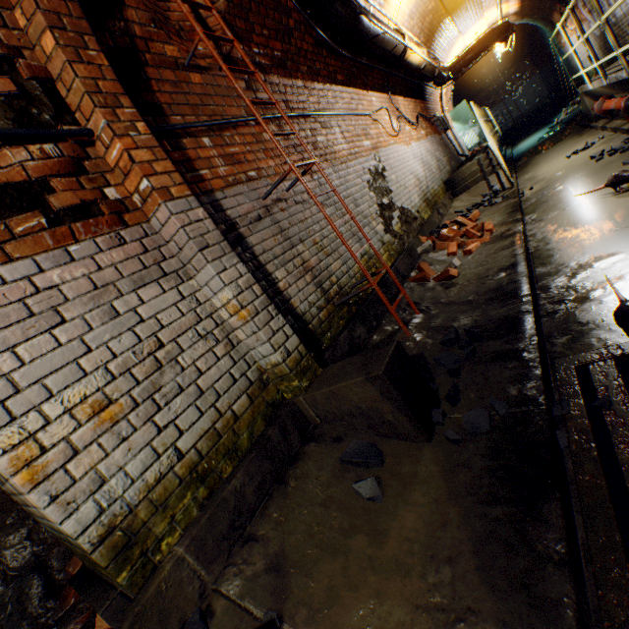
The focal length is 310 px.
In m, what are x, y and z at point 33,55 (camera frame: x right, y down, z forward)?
(-1.65, -1.52, 1.85)

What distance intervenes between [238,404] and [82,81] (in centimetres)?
215

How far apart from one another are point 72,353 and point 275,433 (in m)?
1.22

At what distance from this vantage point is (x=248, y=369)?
2.22 metres

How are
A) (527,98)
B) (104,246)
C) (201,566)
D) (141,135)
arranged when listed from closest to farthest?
(201,566)
(104,246)
(141,135)
(527,98)

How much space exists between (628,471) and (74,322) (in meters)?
2.57

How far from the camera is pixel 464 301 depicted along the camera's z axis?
10.6ft

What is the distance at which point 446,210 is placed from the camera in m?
7.45

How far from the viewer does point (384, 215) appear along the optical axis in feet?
16.1

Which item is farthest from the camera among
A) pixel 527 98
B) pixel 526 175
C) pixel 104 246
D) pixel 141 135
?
pixel 527 98

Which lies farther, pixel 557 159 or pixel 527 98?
pixel 527 98

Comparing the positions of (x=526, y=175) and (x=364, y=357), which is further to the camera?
(x=526, y=175)

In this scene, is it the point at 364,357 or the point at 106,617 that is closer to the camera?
the point at 106,617

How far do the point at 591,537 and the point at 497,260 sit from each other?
316 cm

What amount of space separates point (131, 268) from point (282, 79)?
11.2 feet

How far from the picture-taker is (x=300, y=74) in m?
4.27

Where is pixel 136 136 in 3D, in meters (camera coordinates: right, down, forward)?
(-1.13, -1.13, 2.00)

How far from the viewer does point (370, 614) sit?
4.05 ft

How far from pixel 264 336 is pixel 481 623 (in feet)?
5.49

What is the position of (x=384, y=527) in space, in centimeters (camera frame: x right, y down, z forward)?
(34, 103, 152)

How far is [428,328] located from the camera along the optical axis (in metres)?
3.01

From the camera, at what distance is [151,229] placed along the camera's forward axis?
82.8 inches

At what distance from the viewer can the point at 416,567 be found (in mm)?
1301
